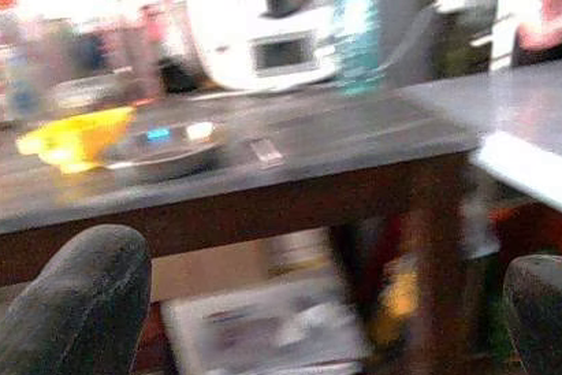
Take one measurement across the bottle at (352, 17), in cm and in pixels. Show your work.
Actual span: about 6.9 cm
Endpoints: (333, 19), (377, 16)
Span in the image = sqrt((377 - 333)^2 + (19 - 16)^2) = 44 px
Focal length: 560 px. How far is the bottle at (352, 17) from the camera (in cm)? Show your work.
Depth = focal length * actual span / span in the image = 560 * 6.9 / 44 = 87.8 cm
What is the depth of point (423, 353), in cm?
80.6
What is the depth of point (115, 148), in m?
0.673
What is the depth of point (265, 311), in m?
1.140
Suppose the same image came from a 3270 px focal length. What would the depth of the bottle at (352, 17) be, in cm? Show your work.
Depth = focal length * actual span / span in the image = 3270 * 6.9 / 44 = 512.8 cm
